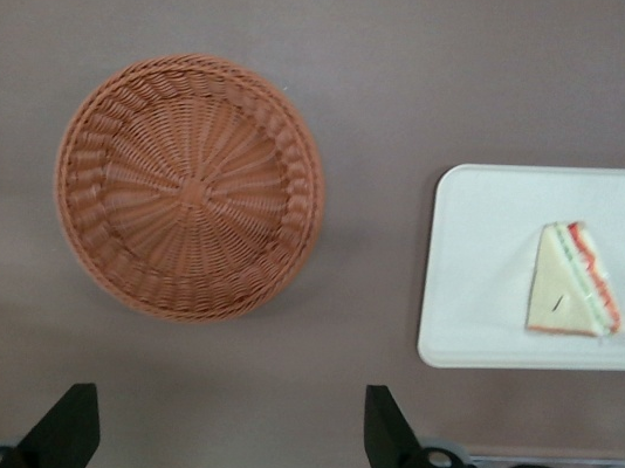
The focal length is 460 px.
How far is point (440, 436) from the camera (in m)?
0.64
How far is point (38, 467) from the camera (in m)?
0.11
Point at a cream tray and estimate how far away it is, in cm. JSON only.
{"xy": [476, 263], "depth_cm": 57.4}
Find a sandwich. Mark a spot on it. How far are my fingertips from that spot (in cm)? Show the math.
Where the fingertips would meet: at (235, 391), depth ~ 16.3 cm
Sandwich: at (576, 281), depth ~ 56.7 cm
Ahead = object depth - fingertip depth = 56.7 - 16.3 = 40.4 cm
Right of the fingertips ~ 39.9 cm
Down from the fingertips ~ -0.8 cm
Distance = sqrt(ahead**2 + right**2 + down**2) = sqrt(40.4**2 + 39.9**2 + (-0.8)**2) = 56.8 cm
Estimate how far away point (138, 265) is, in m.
0.55
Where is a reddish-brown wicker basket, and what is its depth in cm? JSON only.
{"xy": [190, 187], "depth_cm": 53.0}
